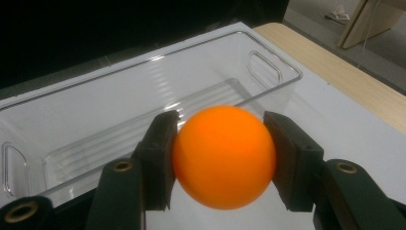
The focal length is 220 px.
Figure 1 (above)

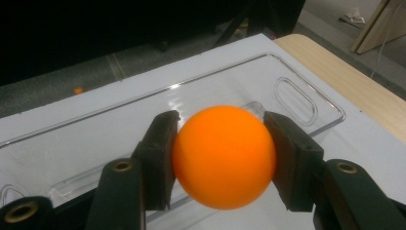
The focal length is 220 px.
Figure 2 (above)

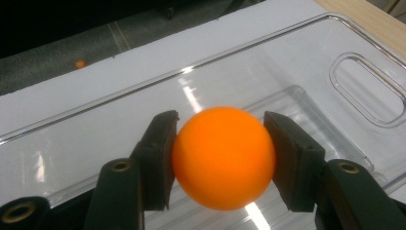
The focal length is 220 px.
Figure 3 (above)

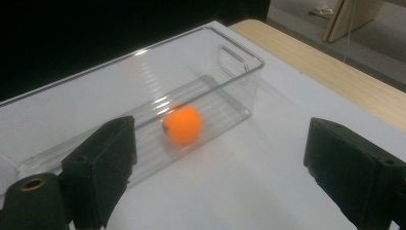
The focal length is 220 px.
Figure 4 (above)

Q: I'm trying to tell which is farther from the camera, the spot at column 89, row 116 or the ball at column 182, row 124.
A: spot at column 89, row 116
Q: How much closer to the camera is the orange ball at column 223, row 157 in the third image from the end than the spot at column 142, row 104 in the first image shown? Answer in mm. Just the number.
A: 187
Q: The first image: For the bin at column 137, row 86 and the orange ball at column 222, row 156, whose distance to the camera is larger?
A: bin
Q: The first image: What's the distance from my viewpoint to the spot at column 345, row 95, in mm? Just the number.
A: 299
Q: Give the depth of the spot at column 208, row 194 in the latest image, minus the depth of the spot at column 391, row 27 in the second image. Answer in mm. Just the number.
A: -1214
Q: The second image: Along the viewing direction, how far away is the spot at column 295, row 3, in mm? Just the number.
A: 1172
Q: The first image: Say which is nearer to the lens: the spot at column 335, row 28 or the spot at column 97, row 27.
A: spot at column 97, row 27
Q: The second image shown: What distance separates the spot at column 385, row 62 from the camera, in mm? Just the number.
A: 1443
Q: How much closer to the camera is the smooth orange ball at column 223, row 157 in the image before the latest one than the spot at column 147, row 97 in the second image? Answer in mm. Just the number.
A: 116
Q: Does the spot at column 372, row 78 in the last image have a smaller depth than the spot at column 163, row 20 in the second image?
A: Yes.
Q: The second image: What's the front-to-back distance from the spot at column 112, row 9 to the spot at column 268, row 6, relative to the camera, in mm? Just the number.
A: 237
